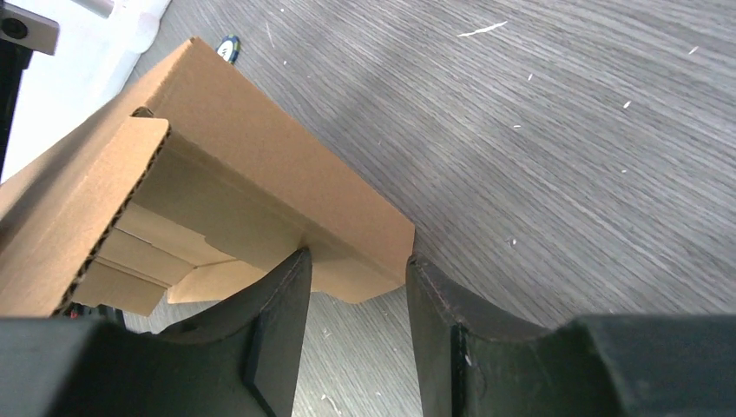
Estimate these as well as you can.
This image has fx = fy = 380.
Input: How far back is the surface at column 504, row 67 relative to the surface at column 412, row 268, as seen by the camera in inches? Leave out the unit.
Output: 2.2
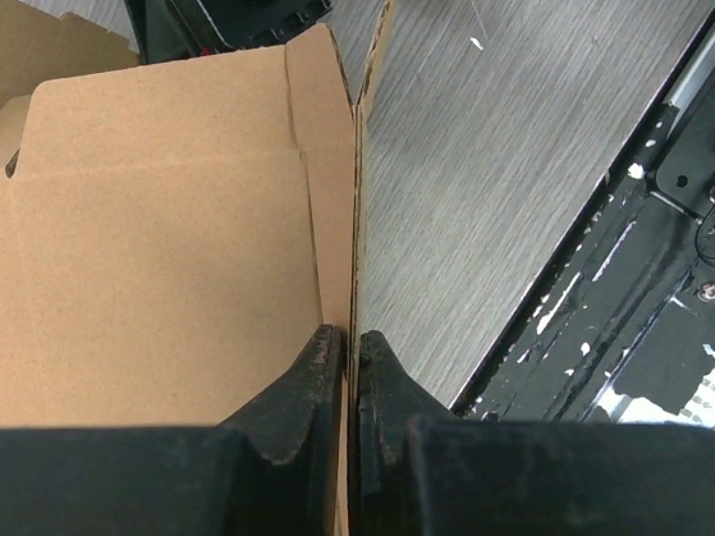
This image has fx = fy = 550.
Input: How far back is the surface at column 104, row 8 relative to the surface at column 156, row 77, as seen by the camera in inches? Leave out the unit.
Output: 5.0
